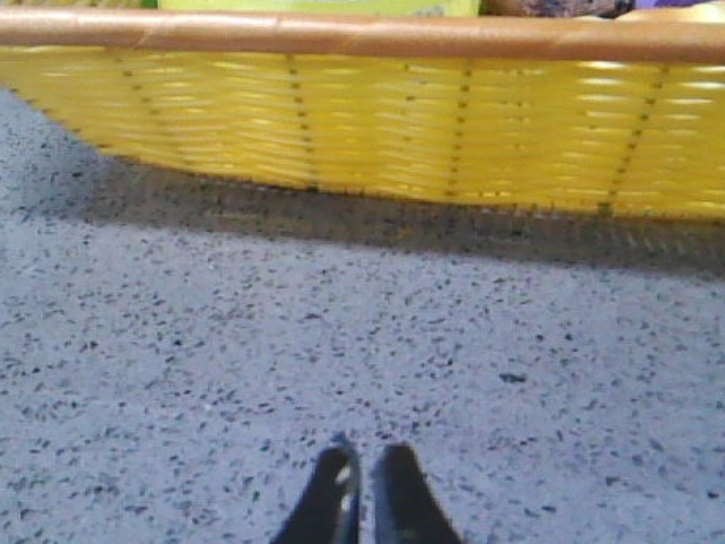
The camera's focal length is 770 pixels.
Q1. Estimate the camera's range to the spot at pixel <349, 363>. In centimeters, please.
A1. 19.3

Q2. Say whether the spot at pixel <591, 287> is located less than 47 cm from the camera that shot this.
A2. yes

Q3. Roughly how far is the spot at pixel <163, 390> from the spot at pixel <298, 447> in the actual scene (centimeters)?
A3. 3.8

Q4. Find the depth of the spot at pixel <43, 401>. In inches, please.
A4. 7.2

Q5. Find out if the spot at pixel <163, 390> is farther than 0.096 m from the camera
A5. yes

